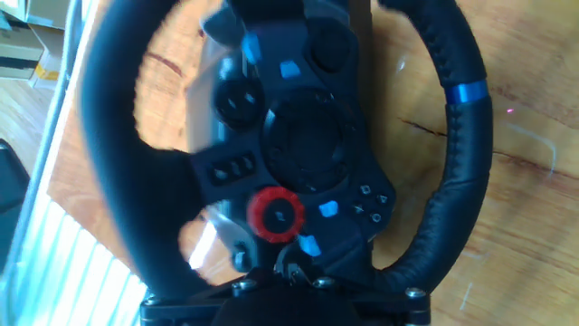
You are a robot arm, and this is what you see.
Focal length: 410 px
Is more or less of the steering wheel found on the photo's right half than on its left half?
less
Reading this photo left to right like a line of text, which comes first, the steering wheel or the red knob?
the steering wheel
